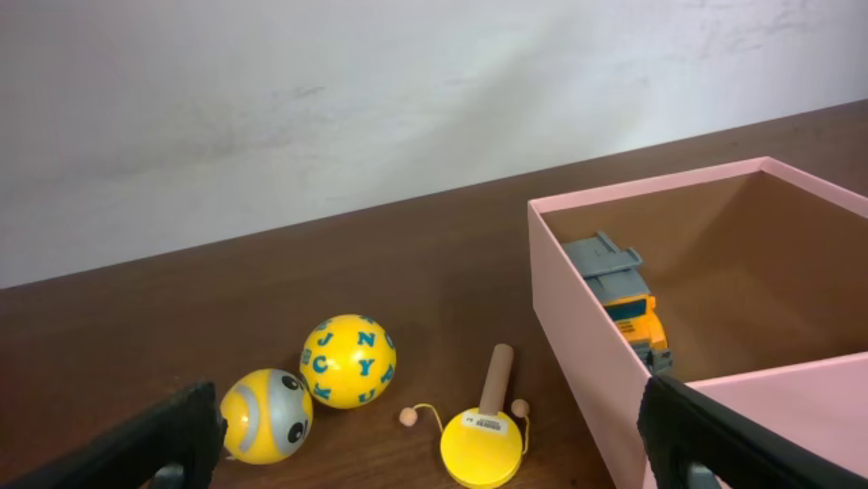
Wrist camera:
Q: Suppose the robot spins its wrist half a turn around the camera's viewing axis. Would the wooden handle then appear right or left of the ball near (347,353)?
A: left
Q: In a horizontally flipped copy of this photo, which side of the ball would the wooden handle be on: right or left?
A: left
